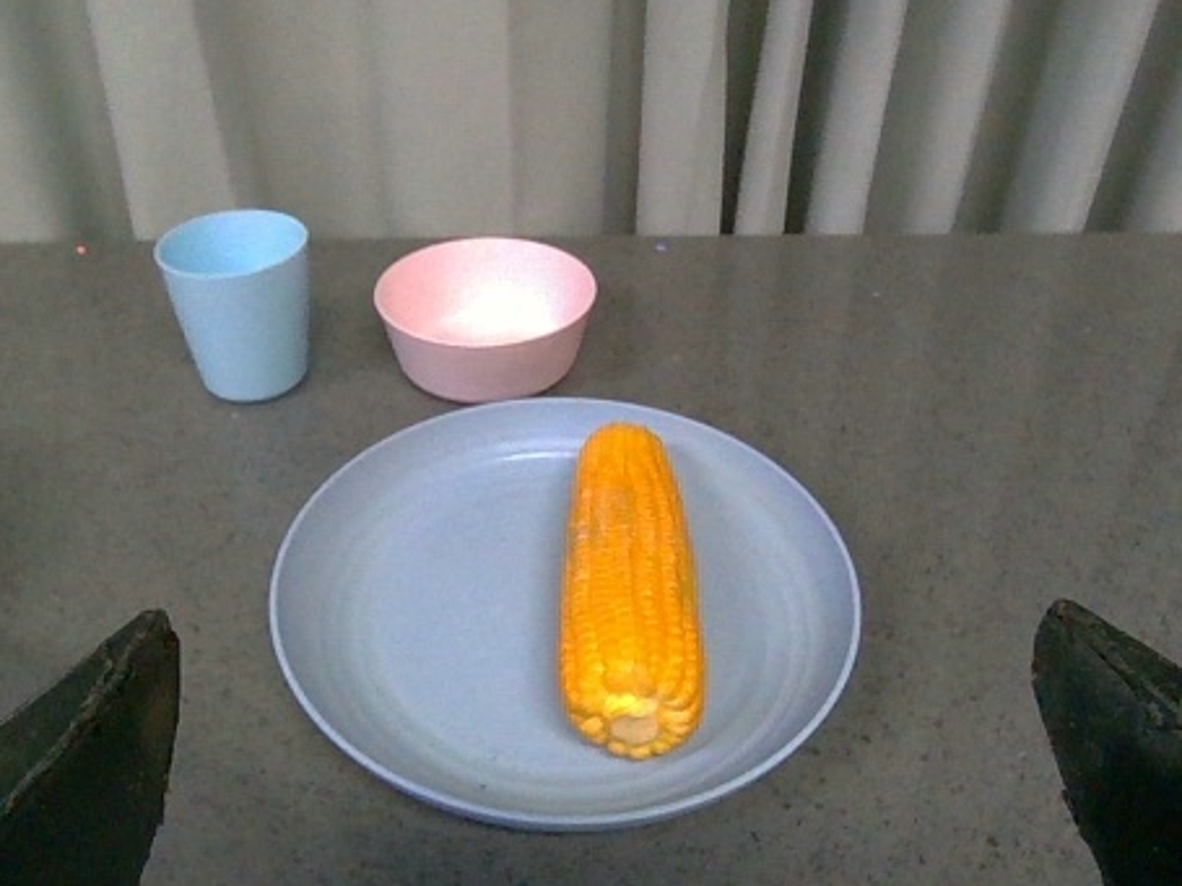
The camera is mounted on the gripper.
Question: If tape were laid horizontally from the left edge of the picture, which would it reach only using more tape, the corn or the cup? Format: JSON
Answer: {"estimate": "the corn"}

Question: If someone named the wrong side of the cup for the corn from the camera's view, which side would the error say: left or right? Format: JSON
Answer: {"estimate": "left"}

Question: A laser rangefinder at the camera fires one pulse that strikes both the cup and the corn. Does the reflection off the cup come back later? Format: JSON
Answer: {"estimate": "yes"}

Question: If the picture loses rows of pixels from its top, does the corn outlast the cup? Format: JSON
Answer: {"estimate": "yes"}

Question: With fake shallow focus locked on the nearest part of the scene, which of the corn or the cup would look crisper? Format: JSON
Answer: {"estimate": "the corn"}

